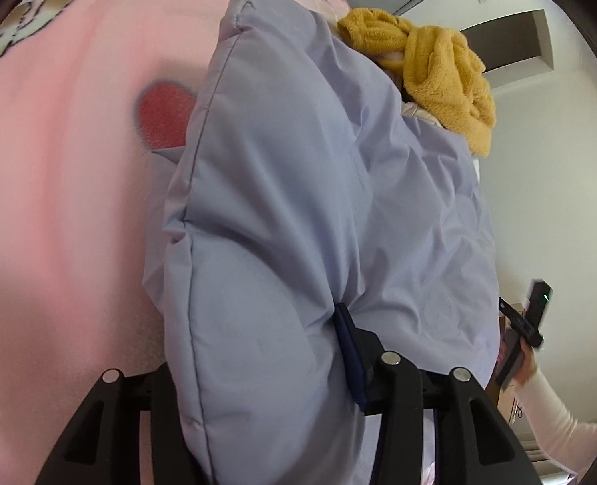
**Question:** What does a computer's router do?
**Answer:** A router directs data between a local network and other networks, such as the internet.

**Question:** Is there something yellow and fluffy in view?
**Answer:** Yes, there is a fluffy yellow item near the top.

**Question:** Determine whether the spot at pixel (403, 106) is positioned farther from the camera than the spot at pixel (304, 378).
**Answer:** Yes.

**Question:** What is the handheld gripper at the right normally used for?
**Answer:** It is normally used for grasping and picking things up.

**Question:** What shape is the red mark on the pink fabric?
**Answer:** It looks like a heart.

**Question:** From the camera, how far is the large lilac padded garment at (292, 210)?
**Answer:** 3.4 inches.

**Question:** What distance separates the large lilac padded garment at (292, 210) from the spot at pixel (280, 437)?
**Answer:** 3.2 inches.

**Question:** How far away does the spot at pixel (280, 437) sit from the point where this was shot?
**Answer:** 2.5 inches.

